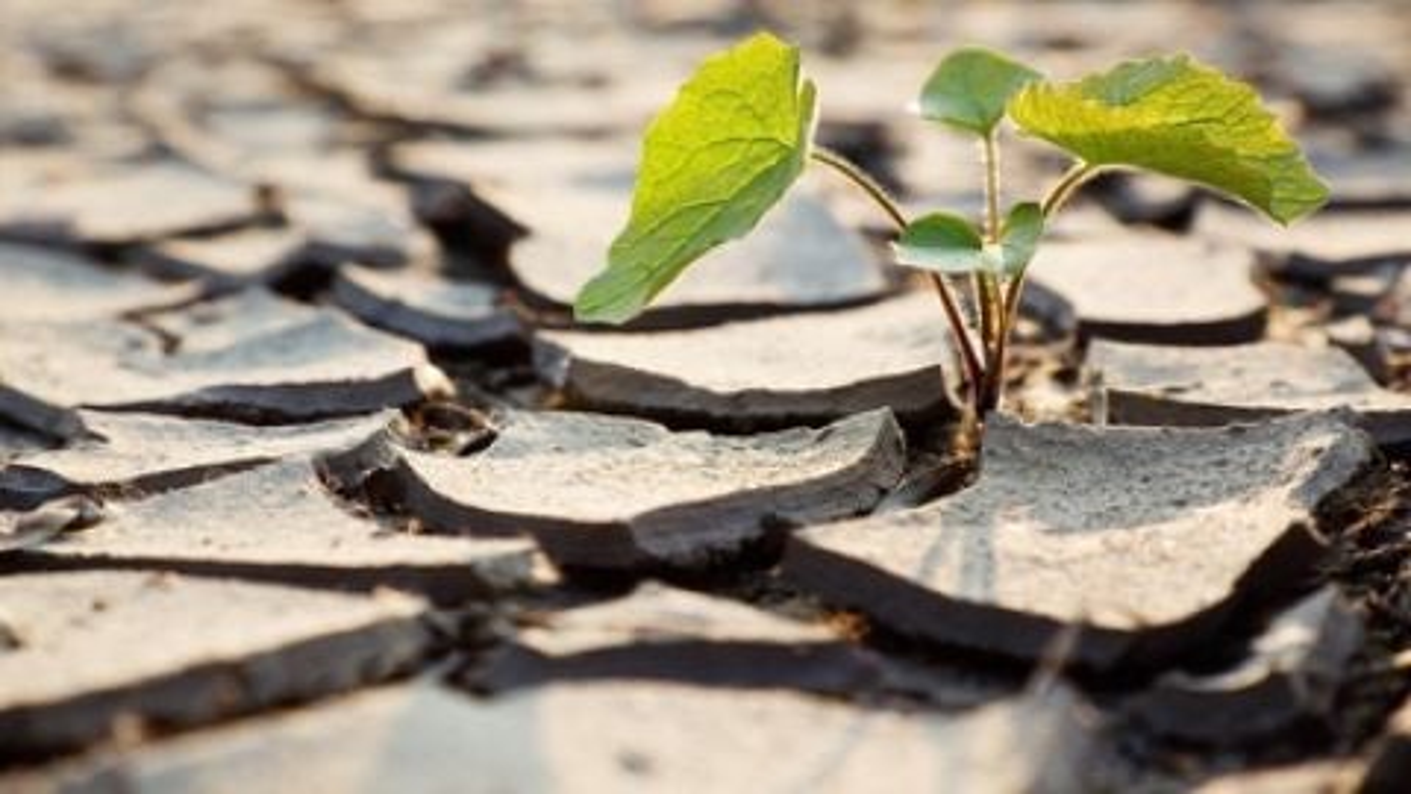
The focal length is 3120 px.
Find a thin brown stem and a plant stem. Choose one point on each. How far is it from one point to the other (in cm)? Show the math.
Thin brown stem: pixel (936, 277), depth ≈ 47.2 cm
Plant stem: pixel (989, 280), depth ≈ 47.8 cm
Offset in the image plane ≈ 0.9 cm
Depth offset = 47.8 - 47.2 = 0.6 cm
Total distance = sqrt(offset in the image plane^2 + depth offset^2) = sqrt(0.9^2 + 0.6^2) = 1.1 cm
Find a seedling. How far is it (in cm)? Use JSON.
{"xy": [971, 98], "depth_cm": 48.4}
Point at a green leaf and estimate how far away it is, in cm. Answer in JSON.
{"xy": [1177, 130], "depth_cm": 44.5}
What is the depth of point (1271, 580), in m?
0.41
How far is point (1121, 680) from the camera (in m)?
0.39
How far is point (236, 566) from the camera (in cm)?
41.7
